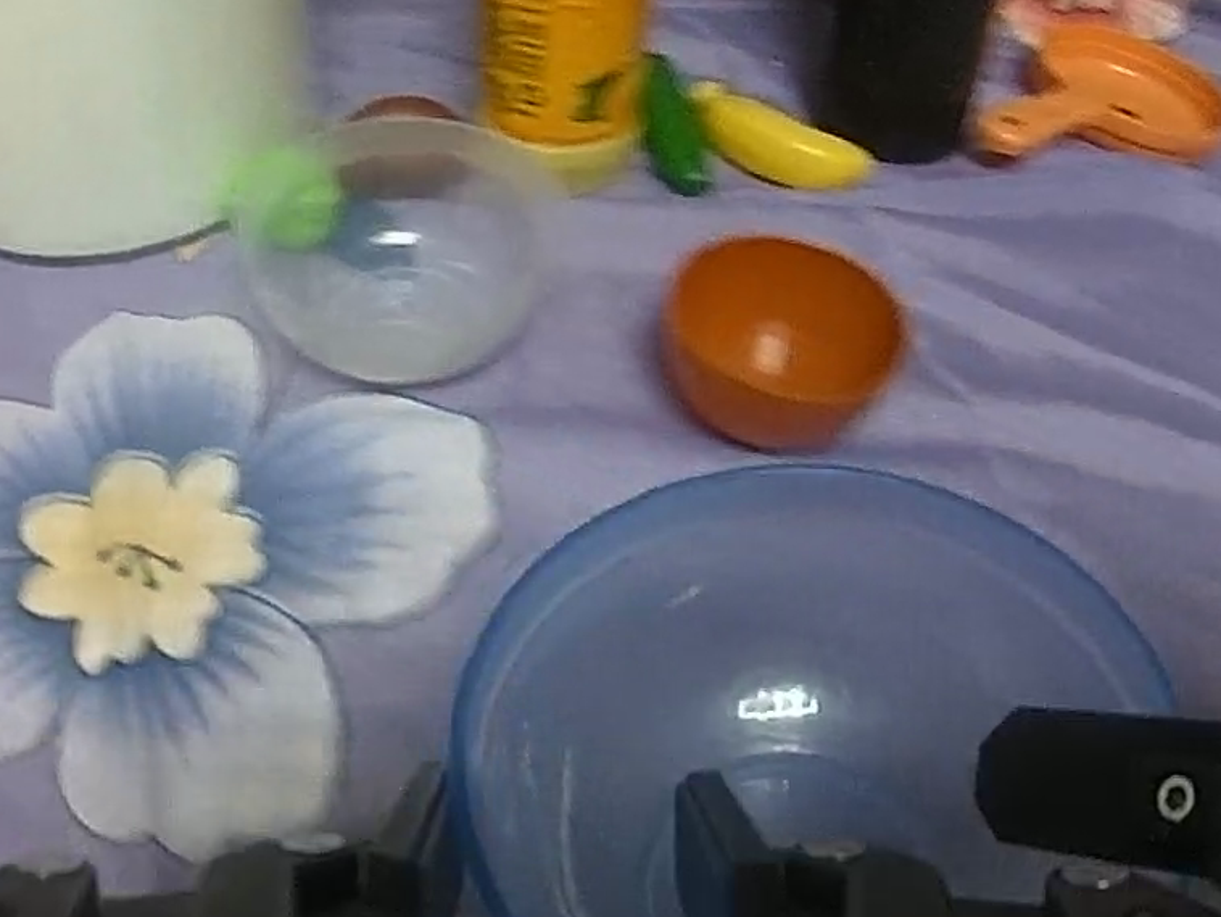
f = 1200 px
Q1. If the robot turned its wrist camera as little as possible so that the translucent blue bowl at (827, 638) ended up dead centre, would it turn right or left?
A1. right

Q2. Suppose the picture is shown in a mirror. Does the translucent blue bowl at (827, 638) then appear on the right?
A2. no

